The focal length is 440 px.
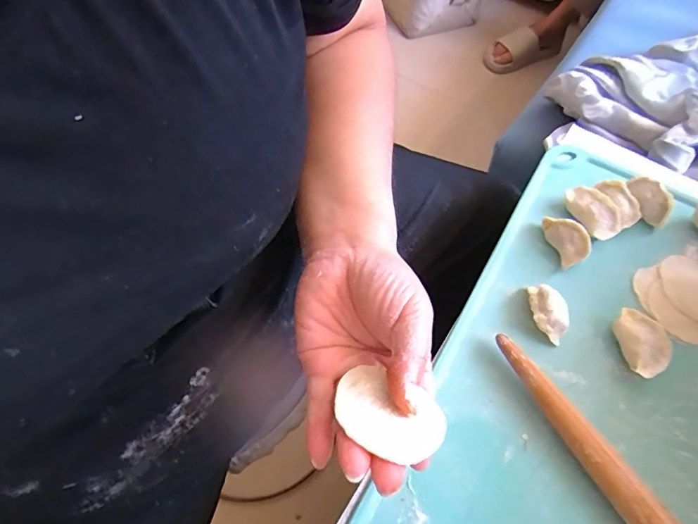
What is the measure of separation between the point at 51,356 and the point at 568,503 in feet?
1.07

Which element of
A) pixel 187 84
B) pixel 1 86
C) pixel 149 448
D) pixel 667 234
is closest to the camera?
pixel 1 86

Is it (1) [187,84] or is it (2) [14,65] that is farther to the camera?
(1) [187,84]

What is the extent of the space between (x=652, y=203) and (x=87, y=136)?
0.44 metres

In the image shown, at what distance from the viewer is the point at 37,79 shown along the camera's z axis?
5.97 inches

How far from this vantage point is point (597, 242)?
0.40 metres

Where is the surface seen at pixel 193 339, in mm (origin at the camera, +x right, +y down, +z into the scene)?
(-99, 49, 283)

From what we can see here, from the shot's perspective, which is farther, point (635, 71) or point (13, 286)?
point (635, 71)

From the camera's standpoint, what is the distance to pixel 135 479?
0.28 metres

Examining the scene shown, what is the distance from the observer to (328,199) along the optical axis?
27.7cm

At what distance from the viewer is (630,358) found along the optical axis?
34.5 centimetres

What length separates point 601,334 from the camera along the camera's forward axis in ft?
1.21

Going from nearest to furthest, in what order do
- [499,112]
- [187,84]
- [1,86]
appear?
[1,86] → [187,84] → [499,112]

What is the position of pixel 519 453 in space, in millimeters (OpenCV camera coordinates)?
(123, 138, 321)

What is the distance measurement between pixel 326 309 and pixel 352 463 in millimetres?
85

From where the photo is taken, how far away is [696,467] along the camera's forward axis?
31.9 centimetres

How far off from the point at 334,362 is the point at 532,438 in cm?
17.9

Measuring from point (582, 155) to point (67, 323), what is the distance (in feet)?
1.55

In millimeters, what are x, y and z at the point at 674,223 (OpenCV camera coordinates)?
(310, -37, 424)

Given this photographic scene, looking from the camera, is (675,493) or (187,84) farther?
(675,493)

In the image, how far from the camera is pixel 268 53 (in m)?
0.20

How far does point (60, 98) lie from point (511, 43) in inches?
59.65

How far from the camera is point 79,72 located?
0.515ft
